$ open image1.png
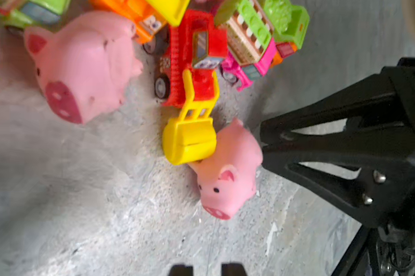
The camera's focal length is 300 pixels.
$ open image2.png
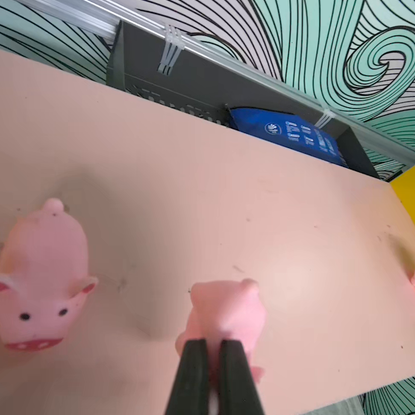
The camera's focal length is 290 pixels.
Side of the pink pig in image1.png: left.
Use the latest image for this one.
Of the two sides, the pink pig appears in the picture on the left.
